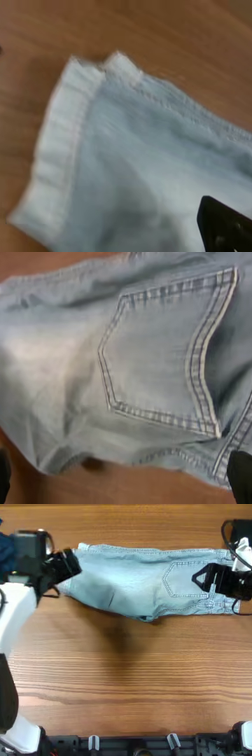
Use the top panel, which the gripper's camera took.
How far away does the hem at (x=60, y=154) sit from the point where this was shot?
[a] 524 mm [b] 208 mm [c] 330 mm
b
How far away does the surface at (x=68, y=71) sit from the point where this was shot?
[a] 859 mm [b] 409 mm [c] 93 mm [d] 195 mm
d
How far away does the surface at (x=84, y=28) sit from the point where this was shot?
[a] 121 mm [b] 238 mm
b
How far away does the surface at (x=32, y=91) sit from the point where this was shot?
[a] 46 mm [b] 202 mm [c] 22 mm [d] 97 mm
b
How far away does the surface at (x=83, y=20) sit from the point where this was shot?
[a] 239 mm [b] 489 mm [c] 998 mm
a
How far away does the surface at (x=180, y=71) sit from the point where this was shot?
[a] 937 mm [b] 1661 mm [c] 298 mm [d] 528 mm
c
